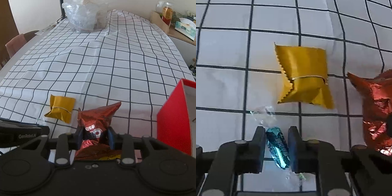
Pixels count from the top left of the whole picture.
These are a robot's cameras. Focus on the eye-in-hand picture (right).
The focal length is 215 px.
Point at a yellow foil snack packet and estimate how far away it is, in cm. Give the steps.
Position in the image: (304, 76)
Edge pixels: (302, 46), (305, 103)
Span in the image = √((305 − 302)² + (103 − 46)²) = 57 px
Physical span ≈ 4.8 cm
Distance from the camera = focal length × physical span ÷ span in the image = 215 × 4.8 ÷ 57 = 18.1 cm
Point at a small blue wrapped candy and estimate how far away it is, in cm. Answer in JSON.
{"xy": [277, 147], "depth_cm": 14.5}
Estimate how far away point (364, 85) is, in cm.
16.8
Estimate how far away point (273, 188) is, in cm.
15.4
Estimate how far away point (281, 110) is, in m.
0.18
